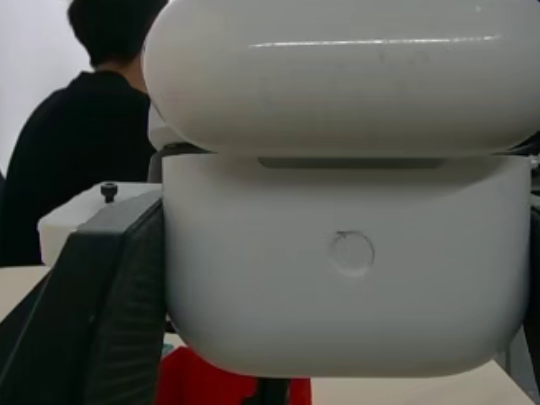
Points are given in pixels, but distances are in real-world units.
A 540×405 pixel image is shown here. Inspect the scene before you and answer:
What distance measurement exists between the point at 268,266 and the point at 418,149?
0.02 m

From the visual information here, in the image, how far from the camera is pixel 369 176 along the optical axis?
0.275ft

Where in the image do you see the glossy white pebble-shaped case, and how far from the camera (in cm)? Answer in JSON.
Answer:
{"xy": [347, 195], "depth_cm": 8.4}

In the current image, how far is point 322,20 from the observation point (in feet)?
0.24

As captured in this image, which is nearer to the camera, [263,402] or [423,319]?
[423,319]

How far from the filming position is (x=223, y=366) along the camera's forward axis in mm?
91

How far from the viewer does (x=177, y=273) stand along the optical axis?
0.291ft

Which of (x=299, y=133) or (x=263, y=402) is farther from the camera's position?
(x=263, y=402)

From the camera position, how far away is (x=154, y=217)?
0.09 m

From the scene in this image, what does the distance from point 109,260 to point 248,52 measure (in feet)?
0.09

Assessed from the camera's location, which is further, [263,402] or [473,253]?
[263,402]

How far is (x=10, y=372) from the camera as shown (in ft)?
0.21

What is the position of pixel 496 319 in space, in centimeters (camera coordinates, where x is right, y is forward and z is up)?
(2.9, 8.3, -1.5)

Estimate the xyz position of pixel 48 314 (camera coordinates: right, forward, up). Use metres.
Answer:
(-0.022, 0.067, -0.011)

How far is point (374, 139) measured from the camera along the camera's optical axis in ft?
0.25

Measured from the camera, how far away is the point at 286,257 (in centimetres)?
8.5
